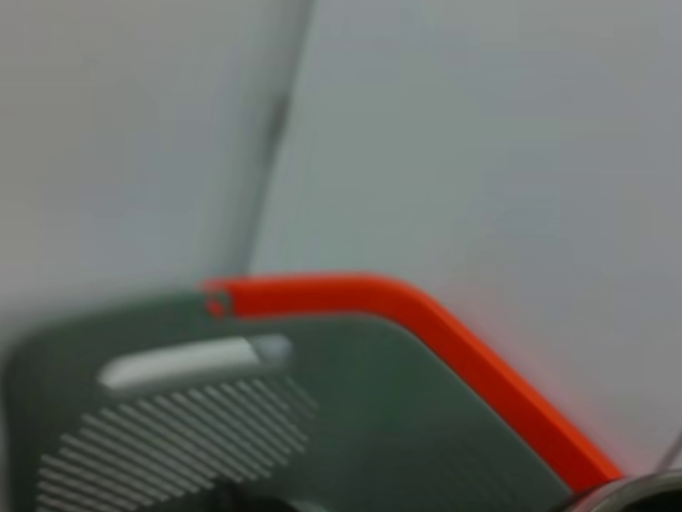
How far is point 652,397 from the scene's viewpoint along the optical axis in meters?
0.367

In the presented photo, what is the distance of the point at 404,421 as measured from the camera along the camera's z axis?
477mm

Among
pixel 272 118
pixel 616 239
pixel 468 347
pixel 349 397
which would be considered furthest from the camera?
pixel 272 118

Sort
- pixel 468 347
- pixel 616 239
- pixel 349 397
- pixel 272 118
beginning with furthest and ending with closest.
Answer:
pixel 272 118
pixel 349 397
pixel 468 347
pixel 616 239

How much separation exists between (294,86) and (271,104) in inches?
1.03

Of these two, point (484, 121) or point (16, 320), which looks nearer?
point (484, 121)

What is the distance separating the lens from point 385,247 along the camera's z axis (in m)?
0.525

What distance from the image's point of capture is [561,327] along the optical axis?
40.6cm

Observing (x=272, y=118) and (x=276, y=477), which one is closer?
(x=276, y=477)

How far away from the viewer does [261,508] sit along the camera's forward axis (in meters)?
0.460

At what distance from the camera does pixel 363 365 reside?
1.573ft

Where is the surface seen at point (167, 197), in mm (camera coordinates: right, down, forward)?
(-145, -49, 632)

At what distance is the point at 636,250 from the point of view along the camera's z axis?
36.8 cm

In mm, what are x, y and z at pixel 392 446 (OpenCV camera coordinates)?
(33, 123, 490)

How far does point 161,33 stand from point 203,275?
24.2cm

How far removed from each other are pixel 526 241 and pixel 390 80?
0.511 ft

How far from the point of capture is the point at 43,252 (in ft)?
1.995

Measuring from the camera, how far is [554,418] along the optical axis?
0.391m

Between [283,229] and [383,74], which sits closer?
[383,74]

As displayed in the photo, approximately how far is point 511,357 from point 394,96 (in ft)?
0.621

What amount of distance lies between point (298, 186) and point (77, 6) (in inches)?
8.27

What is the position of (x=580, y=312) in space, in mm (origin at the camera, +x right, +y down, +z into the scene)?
(124, 29, 396)

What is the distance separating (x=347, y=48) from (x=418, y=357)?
0.760ft
